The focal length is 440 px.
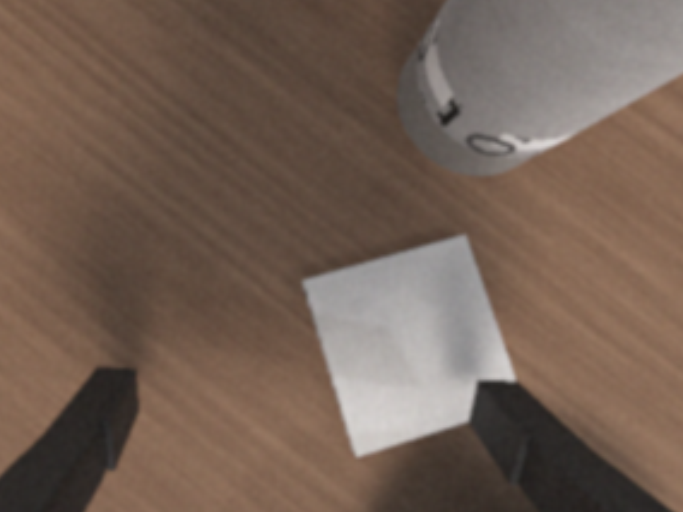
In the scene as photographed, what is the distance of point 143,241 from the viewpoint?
121 millimetres

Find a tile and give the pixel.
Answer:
(407, 342)

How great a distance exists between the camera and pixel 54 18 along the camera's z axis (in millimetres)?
124

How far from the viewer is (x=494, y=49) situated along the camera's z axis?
10.5 cm

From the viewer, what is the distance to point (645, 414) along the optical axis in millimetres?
152

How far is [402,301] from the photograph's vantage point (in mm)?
135

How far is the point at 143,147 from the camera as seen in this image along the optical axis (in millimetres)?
125
